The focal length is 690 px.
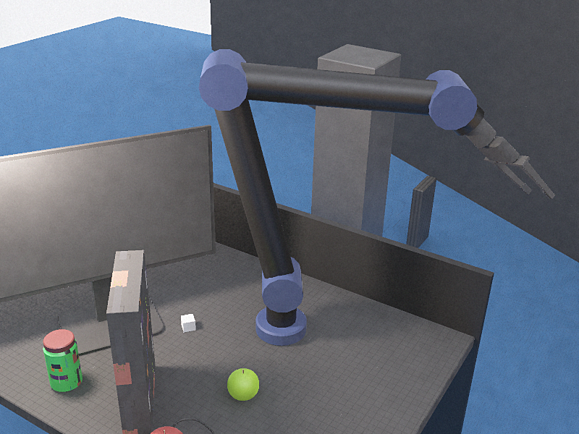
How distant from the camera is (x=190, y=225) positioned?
5.199 ft

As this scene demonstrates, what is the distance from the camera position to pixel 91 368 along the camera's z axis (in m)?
1.49

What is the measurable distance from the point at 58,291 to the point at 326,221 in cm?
69.7

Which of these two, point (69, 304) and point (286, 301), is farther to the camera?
point (69, 304)

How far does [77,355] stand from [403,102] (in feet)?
2.72

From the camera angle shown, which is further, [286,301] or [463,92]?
[286,301]

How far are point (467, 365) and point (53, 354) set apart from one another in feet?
3.11

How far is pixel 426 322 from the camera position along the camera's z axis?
1650 millimetres

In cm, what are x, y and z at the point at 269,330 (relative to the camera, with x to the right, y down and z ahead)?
(-4.5, 25.8, 155.6)

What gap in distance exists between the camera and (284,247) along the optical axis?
4.848ft

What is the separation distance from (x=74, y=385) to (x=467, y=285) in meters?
0.88

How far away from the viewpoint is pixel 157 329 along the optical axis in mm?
1590

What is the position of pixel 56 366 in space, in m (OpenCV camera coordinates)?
(-0.469, 0.301, 1.381)

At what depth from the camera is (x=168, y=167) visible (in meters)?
1.49

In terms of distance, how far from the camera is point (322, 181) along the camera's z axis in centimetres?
269.4

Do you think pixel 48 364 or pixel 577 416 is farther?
pixel 577 416

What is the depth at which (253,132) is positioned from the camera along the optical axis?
4.409 feet
